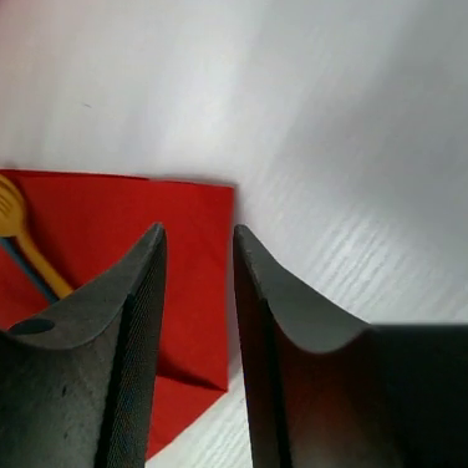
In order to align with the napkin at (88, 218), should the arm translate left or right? Left
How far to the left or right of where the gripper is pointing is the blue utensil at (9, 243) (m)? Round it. Left 0.12 m
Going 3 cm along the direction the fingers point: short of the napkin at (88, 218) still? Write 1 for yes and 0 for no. 1
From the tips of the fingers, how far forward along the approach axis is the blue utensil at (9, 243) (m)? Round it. 0.08 m
